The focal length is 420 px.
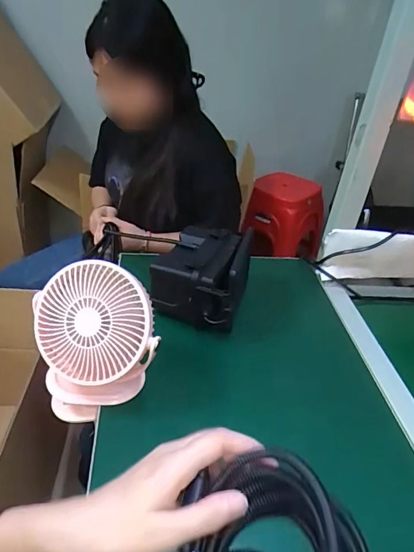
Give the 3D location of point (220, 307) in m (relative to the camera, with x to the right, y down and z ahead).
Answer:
(0.021, 0.048, 0.633)

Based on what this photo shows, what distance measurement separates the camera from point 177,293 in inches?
25.38

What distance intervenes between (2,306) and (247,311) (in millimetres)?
759

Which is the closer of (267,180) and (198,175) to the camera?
(198,175)

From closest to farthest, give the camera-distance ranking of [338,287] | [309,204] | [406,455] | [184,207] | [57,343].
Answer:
1. [57,343]
2. [406,455]
3. [338,287]
4. [184,207]
5. [309,204]

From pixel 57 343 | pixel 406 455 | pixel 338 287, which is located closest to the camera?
pixel 57 343

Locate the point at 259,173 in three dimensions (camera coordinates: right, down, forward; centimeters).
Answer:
(26.0, -50.7, 205.6)

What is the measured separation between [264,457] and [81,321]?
0.31 metres

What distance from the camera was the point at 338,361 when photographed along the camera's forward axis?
0.69 m

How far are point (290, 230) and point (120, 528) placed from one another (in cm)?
158.0

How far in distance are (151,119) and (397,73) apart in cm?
67.6

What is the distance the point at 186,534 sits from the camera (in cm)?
27.3

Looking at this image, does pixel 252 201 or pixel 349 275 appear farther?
pixel 252 201

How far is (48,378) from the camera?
54.2 cm

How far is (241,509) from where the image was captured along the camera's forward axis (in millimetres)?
278

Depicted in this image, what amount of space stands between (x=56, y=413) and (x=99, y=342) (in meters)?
0.14

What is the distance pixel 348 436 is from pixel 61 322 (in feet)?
1.51

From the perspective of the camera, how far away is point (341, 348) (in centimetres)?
69.9

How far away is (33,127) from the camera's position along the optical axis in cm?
151.3

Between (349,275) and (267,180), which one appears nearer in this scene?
(349,275)

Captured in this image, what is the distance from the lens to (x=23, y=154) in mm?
1513

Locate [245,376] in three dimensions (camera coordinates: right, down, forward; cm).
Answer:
(6.4, 16.9, 69.6)

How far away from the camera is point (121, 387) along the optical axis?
1.775 feet
